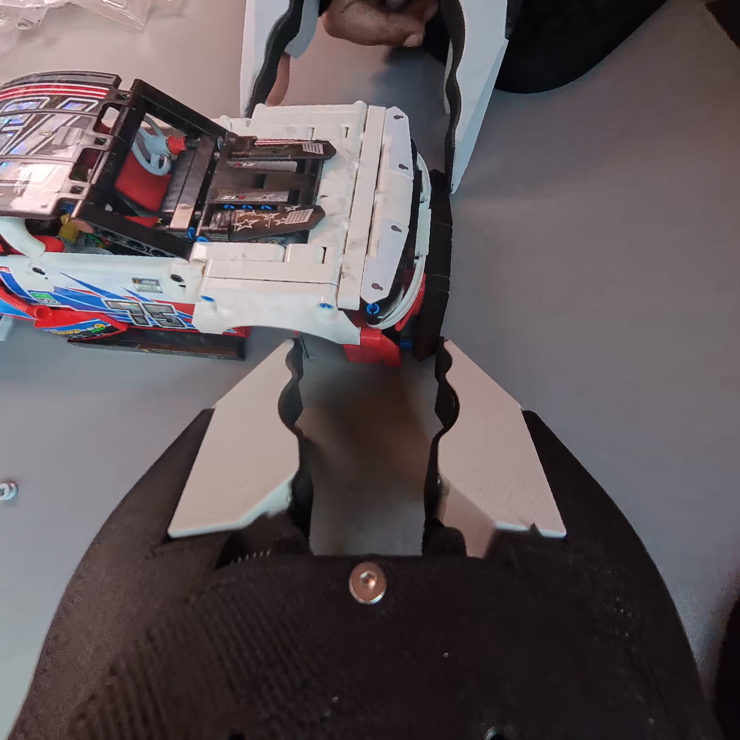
**Question:** How far is the spot at pixel <356, 300> located from the lego car at <280, 240>?
A. 3.5 in
B. 1.7 in
C. 7.2 in
**Answer:** B.

**Question:** Compare the depth of the spot at pixel <170, 222> and the spot at pixel <443, 11>; which is closer to the camera?
A. the spot at pixel <443, 11>
B. the spot at pixel <170, 222>
**Answer:** B.

**Question:** camera to the lego car at <280, 240> distance pls
A. 5.0 in
B. 12.5 in
C. 7.9 in
**Answer:** A.

**Question:** Estimate the distance between the camera and the spot at pixel <280, 635>.
A. 3.4 in
B. 6.5 in
C. 1.7 in
D. 0.9 in
**Answer:** C.

**Question:** Order the spot at pixel <612, 126> and the spot at pixel <338, 438> by distance to the camera: which is closest?
A. the spot at pixel <612, 126>
B. the spot at pixel <338, 438>
**Answer:** B.

**Question:** How long would a straight line from the spot at pixel <612, 126> to the spot at pixel <280, 635> be?
A. 24.9 in
B. 37.5 in
C. 16.6 in
D. 11.0 in
**Answer:** D.

